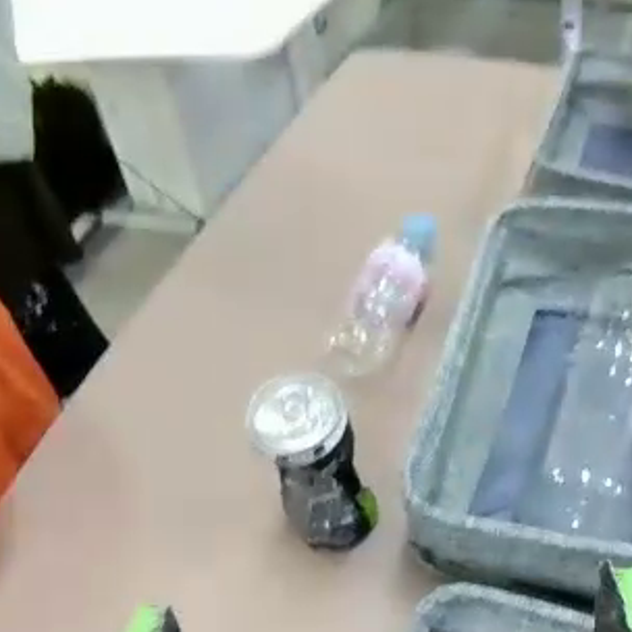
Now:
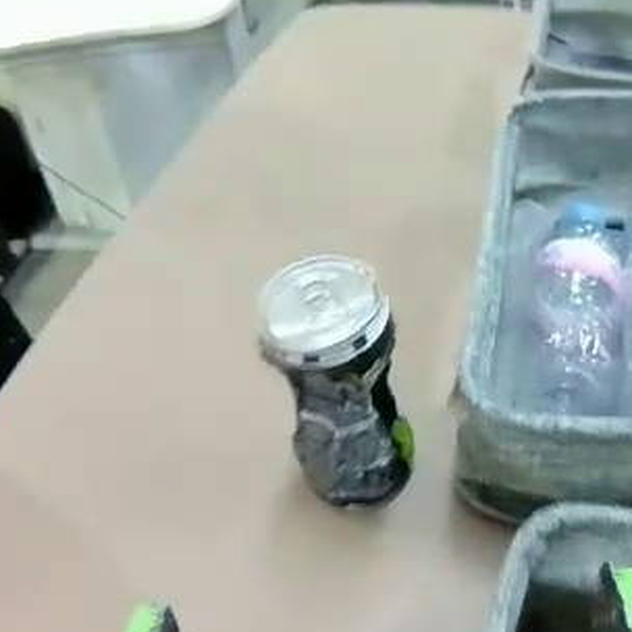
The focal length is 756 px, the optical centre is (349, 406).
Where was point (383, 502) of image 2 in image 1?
[348, 548]
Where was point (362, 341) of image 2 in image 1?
[321, 450]
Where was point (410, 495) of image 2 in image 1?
[370, 545]
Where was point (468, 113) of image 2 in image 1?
[484, 183]
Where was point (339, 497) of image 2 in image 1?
[313, 542]
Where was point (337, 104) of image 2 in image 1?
[369, 163]
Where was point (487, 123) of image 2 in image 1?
[497, 195]
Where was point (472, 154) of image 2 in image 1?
[480, 228]
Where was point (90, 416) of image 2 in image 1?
[128, 450]
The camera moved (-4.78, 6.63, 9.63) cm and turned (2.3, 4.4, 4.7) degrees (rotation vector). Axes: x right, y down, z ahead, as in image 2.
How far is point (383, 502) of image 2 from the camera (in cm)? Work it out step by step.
Same point in image 1: (348, 548)
Lens distortion: small
Corrected for the turn = (348, 548) rotated by (-2.3, -4.4, -4.7) degrees = (303, 582)
Shift in x = 303 - 383 = -80 px
Pixels from centre = 303 - 349 = -46 px
Depth = (focal length · move right - pixels from centre · move ahead) / shift = (756 · (-4.78) - (-46) · 9.63) / (-80) = (-3613.68 - (-442.98)) / (-80) = -3170.7 / (-80) = 39.6 cm
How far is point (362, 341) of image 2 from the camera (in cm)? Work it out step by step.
Same point in image 1: (321, 450)
Lens distortion: small
Corrected for the turn = (321, 450) rotated by (-2.3, -4.4, -4.7) degrees = (267, 485)
Shift in y = 485 - 341 = 144 px
Pixels from centre = 485 - 406 = 79 px
Depth = (focal length · move down - pixels from centre · move ahead) / shift = (756 · 6.63 - 79 · 9.63) / 144 = (5012.28 - 760.77) / 144 = 4251.51 / 144 = 29.5 cm
